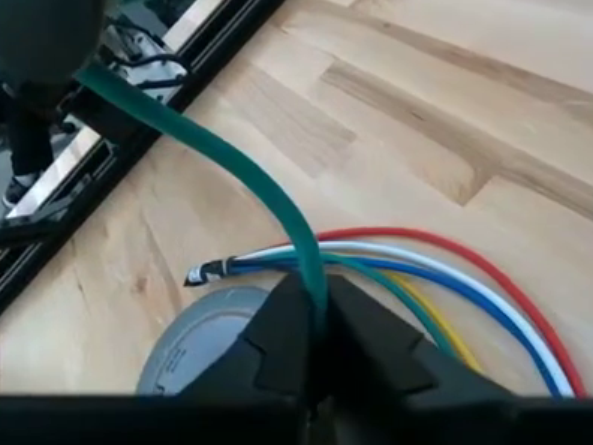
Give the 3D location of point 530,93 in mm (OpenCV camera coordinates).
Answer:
(134, -74, 282)

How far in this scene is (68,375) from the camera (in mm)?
402

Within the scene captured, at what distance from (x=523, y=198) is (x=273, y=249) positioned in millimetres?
153

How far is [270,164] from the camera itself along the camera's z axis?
1.257 feet

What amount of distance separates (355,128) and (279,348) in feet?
0.965

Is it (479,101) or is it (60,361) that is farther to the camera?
(60,361)

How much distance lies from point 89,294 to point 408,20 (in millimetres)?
363

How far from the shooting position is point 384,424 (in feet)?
0.216

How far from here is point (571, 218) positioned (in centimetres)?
23.7

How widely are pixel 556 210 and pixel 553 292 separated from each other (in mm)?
43

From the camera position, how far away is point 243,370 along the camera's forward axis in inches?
2.50

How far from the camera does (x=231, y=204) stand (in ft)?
1.268

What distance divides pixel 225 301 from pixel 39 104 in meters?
0.311

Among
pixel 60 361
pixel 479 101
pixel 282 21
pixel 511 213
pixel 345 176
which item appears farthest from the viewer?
pixel 282 21

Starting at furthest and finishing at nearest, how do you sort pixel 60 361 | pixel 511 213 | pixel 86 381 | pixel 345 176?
pixel 60 361 → pixel 86 381 → pixel 345 176 → pixel 511 213

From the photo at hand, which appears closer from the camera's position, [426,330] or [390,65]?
[426,330]

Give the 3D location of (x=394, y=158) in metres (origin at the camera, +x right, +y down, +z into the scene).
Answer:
(0.063, -0.042, 0.316)

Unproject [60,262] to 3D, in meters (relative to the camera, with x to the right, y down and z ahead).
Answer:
(-0.252, 0.043, 0.503)

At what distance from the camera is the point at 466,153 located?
28.7 cm

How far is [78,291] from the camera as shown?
0.454 meters

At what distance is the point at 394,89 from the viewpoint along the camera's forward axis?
34.5 cm

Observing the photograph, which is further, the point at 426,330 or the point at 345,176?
the point at 345,176

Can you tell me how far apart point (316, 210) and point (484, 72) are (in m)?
0.137
